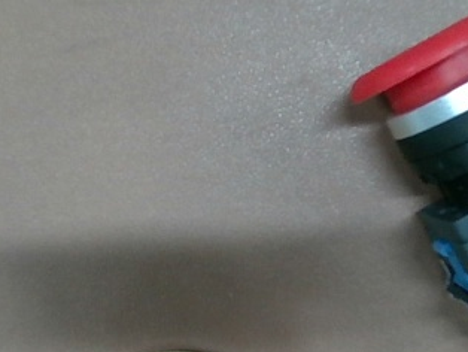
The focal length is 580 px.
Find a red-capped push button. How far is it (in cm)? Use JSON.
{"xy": [446, 58], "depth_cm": 12.1}
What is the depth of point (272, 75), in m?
0.155
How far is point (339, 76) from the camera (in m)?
0.153
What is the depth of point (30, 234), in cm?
16.4
